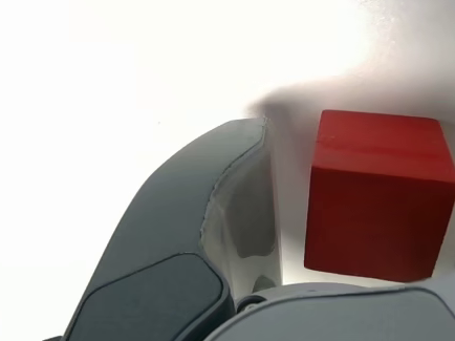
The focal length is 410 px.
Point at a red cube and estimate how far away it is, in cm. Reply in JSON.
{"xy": [383, 175], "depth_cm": 11.0}
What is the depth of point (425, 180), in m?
0.108
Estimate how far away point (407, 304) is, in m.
0.058
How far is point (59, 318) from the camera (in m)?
0.252
